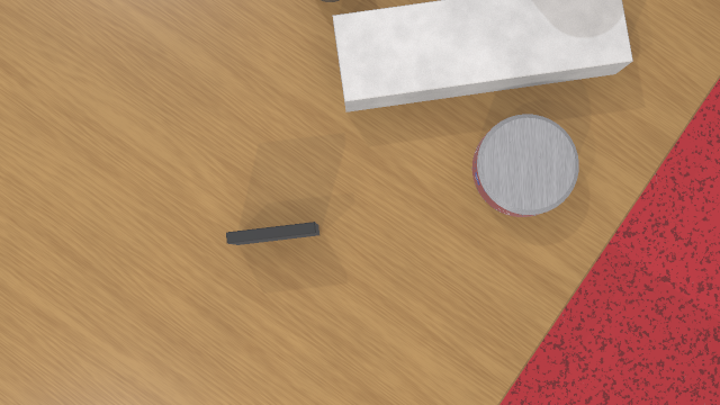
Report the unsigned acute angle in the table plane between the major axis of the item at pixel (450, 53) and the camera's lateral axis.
8°
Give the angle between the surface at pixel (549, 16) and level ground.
0°
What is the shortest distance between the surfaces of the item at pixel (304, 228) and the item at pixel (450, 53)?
103 mm
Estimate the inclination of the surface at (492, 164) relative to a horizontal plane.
0°
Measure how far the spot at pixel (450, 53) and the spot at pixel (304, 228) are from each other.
189 mm
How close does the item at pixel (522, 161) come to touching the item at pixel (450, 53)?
29 mm
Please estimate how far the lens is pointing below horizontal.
85°
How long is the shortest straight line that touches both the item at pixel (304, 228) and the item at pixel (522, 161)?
140 mm
